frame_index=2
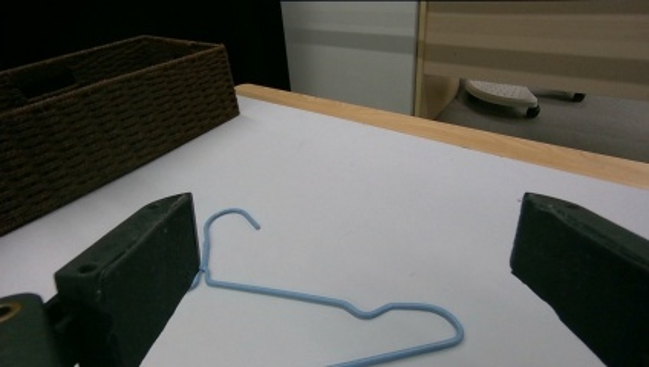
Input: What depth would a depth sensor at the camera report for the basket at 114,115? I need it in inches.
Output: Roughly 16.8 inches.
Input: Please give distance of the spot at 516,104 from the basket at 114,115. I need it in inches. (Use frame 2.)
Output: Best guess: 68.6 inches.
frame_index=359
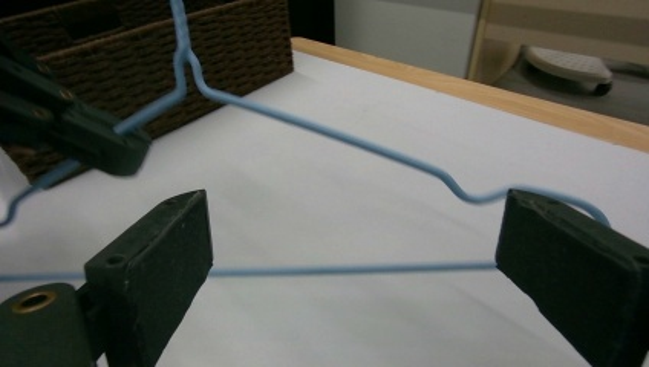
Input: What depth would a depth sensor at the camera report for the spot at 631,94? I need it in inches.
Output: Around 57.4 inches.
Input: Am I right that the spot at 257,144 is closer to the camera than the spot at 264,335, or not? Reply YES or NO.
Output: NO
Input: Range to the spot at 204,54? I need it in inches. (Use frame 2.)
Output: It's 19.8 inches away.
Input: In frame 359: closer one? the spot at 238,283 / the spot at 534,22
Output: The spot at 238,283, by the look of it.
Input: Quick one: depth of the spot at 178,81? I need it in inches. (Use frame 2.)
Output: About 19.0 inches from the camera.
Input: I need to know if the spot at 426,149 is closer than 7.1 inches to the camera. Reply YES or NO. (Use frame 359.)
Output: NO
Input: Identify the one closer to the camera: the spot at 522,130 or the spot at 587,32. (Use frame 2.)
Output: The nearer one is the spot at 587,32.
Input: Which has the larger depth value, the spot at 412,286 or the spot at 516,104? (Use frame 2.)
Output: The spot at 516,104 lies farther out.
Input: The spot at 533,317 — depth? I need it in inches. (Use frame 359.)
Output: It's about 8.4 inches away.
